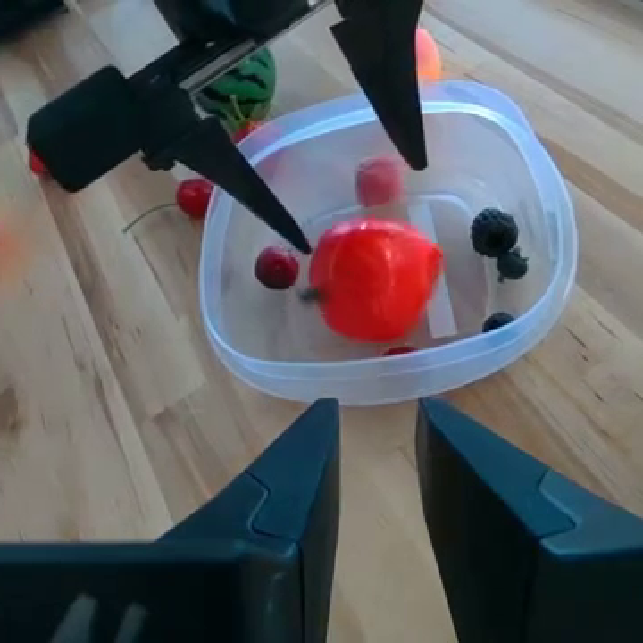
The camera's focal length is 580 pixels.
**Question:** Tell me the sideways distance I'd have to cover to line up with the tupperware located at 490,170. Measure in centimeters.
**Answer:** 8.0 cm right.

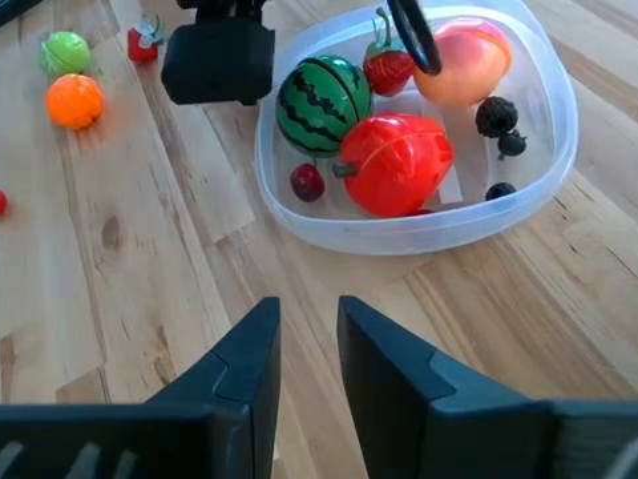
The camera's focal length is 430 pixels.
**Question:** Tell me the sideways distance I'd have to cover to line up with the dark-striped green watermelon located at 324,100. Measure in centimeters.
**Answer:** 2.3 cm right.

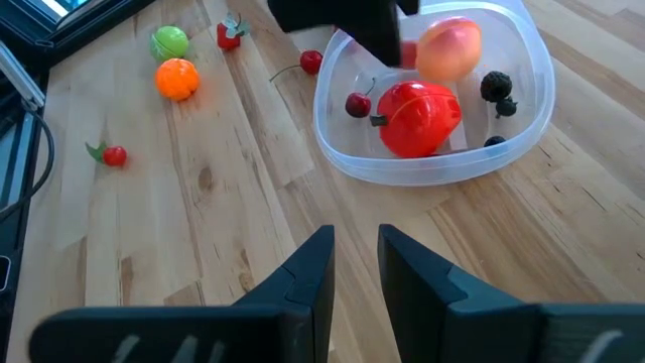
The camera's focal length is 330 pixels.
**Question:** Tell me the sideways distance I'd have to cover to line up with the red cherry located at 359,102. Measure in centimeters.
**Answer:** 1.9 cm right.

